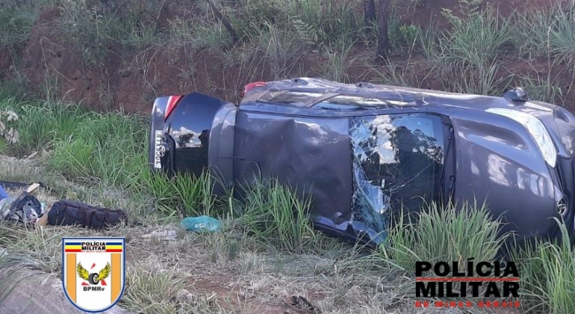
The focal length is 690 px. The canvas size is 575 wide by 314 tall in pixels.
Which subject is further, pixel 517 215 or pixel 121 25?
pixel 121 25

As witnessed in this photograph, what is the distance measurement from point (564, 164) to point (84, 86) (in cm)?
810

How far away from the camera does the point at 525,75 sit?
7.19m

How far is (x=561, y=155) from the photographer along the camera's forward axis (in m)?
4.38

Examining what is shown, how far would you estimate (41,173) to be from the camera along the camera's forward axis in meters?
7.25

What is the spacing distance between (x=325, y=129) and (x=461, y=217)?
1.29 m

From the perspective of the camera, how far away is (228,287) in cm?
438

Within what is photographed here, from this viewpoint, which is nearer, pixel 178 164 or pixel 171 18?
pixel 178 164

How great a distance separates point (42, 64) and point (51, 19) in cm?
86

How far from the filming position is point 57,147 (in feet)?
26.3

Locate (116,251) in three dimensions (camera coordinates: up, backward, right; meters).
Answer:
(-0.55, -3.99, -0.99)

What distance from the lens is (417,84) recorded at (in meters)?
7.79

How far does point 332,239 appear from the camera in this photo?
5.12 m

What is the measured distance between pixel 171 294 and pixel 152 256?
0.84m

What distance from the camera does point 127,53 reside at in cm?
1051

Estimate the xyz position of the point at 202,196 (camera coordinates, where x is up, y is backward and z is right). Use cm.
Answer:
(-33, -588, -72)

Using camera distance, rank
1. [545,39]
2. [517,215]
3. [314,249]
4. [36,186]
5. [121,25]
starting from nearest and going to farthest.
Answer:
[517,215] → [314,249] → [36,186] → [545,39] → [121,25]

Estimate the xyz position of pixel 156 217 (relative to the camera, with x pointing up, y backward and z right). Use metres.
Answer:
(-0.51, -5.81, -1.10)

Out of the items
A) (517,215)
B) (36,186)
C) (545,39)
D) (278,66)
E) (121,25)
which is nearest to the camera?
(517,215)

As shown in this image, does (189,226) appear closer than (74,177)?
Yes

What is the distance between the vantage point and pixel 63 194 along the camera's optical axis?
6484 mm

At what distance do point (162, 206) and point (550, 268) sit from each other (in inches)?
130

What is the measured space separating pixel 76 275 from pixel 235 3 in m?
6.73
